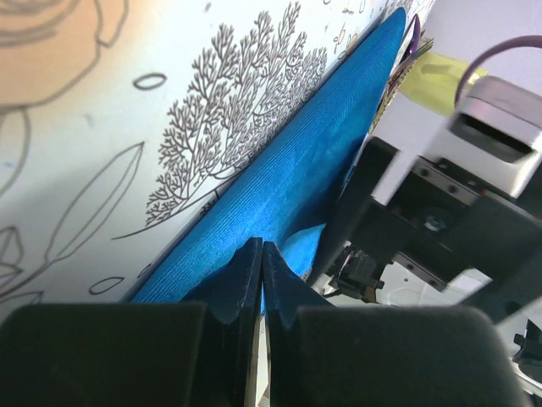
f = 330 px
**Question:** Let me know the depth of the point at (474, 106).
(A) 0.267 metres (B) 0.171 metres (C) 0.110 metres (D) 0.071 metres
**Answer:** B

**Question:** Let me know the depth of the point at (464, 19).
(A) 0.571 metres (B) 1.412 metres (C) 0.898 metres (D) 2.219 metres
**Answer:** A

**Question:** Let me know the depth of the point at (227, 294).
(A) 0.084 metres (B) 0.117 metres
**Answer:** A

